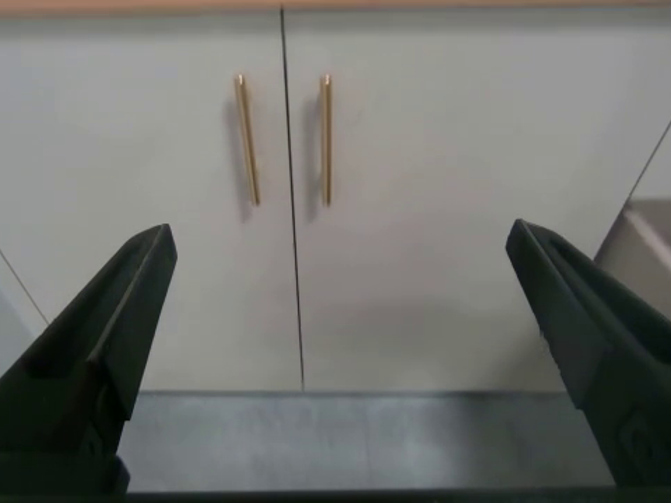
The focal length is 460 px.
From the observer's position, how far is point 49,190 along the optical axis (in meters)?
0.51

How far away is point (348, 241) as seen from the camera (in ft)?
1.91

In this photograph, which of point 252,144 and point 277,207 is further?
point 277,207

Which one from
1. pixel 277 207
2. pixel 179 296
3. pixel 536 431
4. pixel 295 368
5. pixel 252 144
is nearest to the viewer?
pixel 252 144

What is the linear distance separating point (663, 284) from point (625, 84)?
0.804ft

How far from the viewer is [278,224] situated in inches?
21.83

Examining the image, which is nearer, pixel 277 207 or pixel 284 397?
pixel 277 207

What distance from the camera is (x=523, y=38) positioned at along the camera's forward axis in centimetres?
42.0

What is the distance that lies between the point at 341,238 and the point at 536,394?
631 mm

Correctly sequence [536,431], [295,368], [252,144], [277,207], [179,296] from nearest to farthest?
[252,144] < [277,207] < [179,296] < [295,368] < [536,431]

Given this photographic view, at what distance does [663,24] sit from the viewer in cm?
42.1

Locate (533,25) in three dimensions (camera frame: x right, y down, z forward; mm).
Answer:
(173, -198, 412)

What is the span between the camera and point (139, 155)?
1.578 ft

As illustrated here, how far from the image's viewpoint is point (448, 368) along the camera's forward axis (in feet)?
2.59

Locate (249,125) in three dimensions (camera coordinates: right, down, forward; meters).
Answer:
(-0.085, -0.124, 0.447)

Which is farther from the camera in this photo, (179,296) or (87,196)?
(179,296)

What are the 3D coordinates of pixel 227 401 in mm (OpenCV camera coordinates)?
(-220, 301, 905)

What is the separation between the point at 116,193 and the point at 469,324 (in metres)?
0.53

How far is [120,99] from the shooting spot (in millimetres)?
436

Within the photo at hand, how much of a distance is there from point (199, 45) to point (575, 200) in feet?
1.48

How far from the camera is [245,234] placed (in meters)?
0.56

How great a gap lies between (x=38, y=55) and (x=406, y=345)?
23.92 inches

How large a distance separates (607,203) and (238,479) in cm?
72.8
